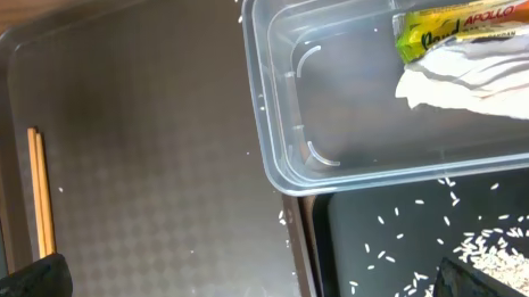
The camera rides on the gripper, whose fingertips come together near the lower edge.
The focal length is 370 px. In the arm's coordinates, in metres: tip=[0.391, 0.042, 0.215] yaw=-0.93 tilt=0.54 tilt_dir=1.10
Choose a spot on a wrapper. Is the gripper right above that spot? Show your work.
Wrapper: pixel (503, 16)
Spot straight below the gripper: (317, 208)
Error right in the picture ~ 0.132 m
Error up in the picture ~ 0.139 m
Picture right, in the arm's axes = (cos(yaw), sin(yaw)) = (cos(-0.93), sin(-0.93)) = (0.598, -0.802)
Picture up, in the arm's axes = (-sin(yaw), cos(yaw)) = (0.802, 0.598)
Move = error right * picture right + error up * picture up = 0.132 * (0.598, -0.802) + 0.139 * (0.802, 0.598) = (0.190, -0.023) m
New position = tip + move = (0.391, 0.042) + (0.190, -0.023) = (0.581, 0.019) m
Distance to move = sqrt(0.190**2 + (-0.023)**2) = 0.191 m
Lined up (within 0.02 m)? 0.191 >= 0.02, so no
